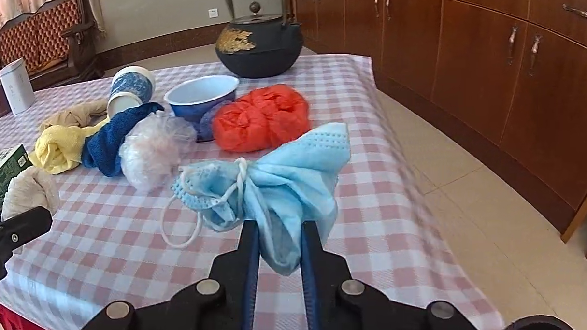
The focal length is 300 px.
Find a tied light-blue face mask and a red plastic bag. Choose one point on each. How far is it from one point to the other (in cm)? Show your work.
Tied light-blue face mask: pixel (285, 189), depth ≈ 12.0 cm
Red plastic bag: pixel (269, 117), depth ≈ 27.9 cm
Difference across the image ≈ 4.9 cm
Depth difference = 27.9 − 12.0 = 15.9 cm
Distance = √(difference across the image² + depth difference²) = √(4.9² + 15.9²) = 16.6 cm
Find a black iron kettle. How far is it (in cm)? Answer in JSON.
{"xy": [258, 45], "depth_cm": 42.1}
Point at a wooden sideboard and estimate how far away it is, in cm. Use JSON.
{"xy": [521, 56], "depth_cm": 64.6}
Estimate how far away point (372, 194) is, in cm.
23.0
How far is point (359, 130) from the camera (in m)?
0.313
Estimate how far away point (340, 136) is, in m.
0.124
